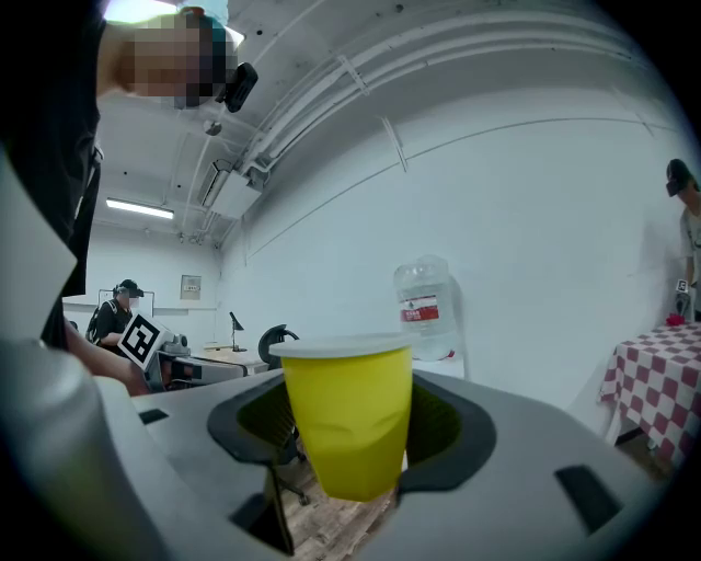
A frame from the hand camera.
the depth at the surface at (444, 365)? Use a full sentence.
In this image, the depth of the surface at (444, 365) is roughly 594 millimeters.

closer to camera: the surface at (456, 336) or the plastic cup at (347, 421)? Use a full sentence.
In the depth comparison of the surface at (456, 336) and the plastic cup at (347, 421), the closer one is the plastic cup at (347, 421).

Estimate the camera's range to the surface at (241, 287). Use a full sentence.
The camera sees the surface at (241, 287) at a depth of 2317 millimeters.

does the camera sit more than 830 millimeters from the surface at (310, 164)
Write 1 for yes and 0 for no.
1

